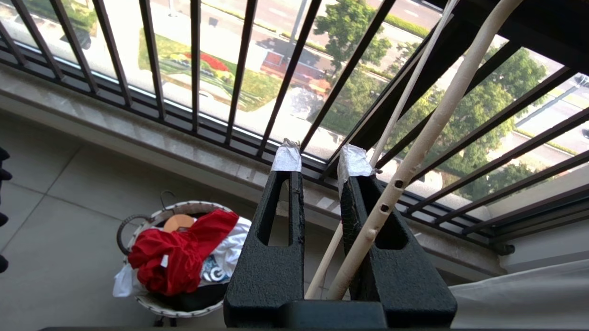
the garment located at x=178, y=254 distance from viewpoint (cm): 86
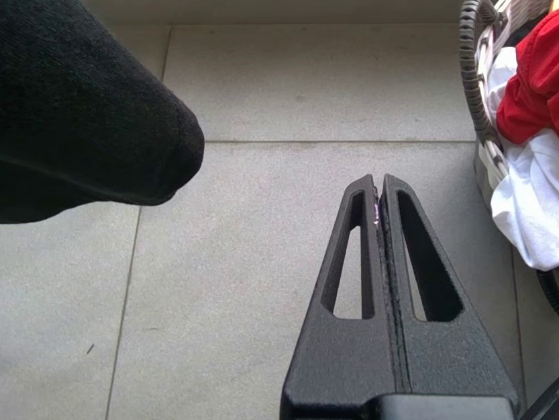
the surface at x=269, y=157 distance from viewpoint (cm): 74
